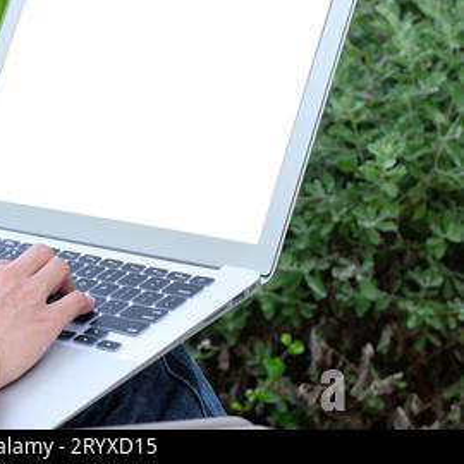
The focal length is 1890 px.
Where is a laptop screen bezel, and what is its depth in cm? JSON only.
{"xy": [134, 231], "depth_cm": 137.6}
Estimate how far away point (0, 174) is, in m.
1.464
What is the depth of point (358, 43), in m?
1.810
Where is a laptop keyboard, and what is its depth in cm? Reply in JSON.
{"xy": [91, 277], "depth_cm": 132.1}
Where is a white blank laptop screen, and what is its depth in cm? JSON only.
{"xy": [150, 103], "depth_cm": 140.4}
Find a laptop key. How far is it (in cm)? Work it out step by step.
Location: (121, 325)
Edge pixels: (93, 322), (146, 329)
Apparent size = √((146 - 93)² + (329 - 322)²) = 53 px
True size ≈ 3.5 cm
Depth = focal length × true size / apparent size = 1890 × 3.5 / 53 = 124.8 cm
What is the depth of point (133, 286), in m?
1.290
